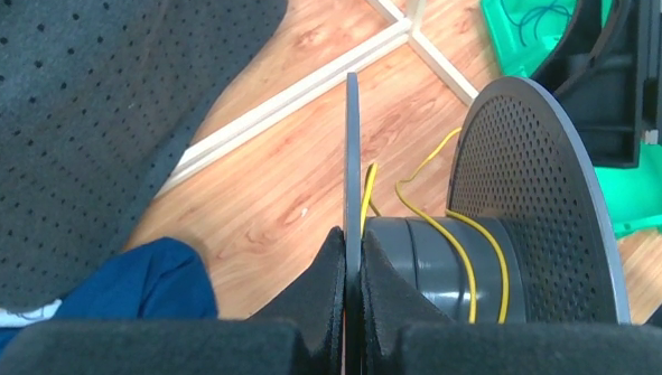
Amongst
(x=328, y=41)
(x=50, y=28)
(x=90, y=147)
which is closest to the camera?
(x=50, y=28)

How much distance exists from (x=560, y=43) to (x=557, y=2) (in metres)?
0.406

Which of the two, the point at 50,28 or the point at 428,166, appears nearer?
the point at 50,28

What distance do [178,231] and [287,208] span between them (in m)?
0.131

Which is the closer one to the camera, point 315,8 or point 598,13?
point 598,13

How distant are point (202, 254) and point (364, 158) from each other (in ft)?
0.747

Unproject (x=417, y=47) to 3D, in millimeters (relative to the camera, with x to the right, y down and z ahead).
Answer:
(120, -194, 656)

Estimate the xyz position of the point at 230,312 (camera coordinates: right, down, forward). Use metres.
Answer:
(-0.016, 0.020, 0.079)

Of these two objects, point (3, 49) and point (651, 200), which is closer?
point (3, 49)

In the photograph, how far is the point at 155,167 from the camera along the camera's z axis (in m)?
0.554

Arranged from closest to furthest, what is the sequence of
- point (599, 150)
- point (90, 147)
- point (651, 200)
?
1. point (599, 150)
2. point (90, 147)
3. point (651, 200)

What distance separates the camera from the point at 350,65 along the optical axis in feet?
2.059

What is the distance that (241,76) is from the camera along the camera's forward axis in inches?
25.97

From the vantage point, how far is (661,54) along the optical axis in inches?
9.78

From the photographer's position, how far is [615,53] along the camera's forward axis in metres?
0.255

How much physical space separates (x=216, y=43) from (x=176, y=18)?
0.096 metres

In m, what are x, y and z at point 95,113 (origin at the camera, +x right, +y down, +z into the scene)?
(-0.178, -0.056, 0.373)

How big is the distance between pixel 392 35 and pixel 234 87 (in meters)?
0.224

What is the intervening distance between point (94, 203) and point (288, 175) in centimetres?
22.0

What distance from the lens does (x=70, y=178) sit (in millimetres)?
415

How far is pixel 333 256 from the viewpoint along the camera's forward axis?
0.108 metres

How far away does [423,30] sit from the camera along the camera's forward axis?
681 millimetres

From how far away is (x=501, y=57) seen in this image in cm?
62.4
